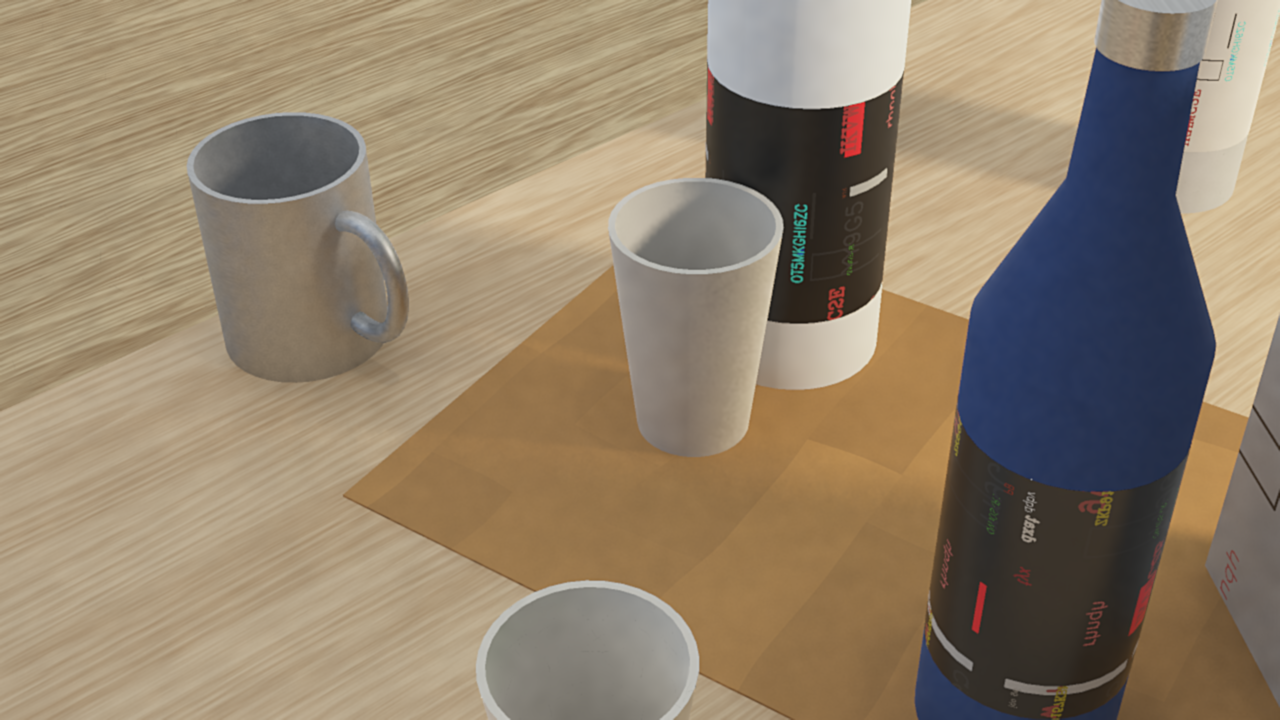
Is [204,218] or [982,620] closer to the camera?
[982,620]

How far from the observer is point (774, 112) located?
0.681m

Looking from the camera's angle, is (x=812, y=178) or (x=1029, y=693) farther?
(x=812, y=178)

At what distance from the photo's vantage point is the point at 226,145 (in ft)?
2.546

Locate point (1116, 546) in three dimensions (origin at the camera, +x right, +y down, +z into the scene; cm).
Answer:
(15.4, 6.0, 51.1)

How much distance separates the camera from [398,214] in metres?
2.056

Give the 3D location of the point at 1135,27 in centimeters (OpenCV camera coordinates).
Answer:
(13.3, -8.9, 42.5)

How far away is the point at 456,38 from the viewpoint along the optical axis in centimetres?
244.7

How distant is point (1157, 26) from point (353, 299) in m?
0.449

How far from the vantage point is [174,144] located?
220.3 centimetres

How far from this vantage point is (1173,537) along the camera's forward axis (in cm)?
69.0

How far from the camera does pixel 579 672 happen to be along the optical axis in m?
0.568

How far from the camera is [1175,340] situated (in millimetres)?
472

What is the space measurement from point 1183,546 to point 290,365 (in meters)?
0.424

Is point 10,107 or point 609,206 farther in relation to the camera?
point 10,107

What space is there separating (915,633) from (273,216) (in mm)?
340

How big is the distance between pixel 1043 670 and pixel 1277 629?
0.126 meters

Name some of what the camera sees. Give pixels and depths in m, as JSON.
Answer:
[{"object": "cup", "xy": [694, 311], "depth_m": 0.671}, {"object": "mug", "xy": [295, 248], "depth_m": 0.736}]
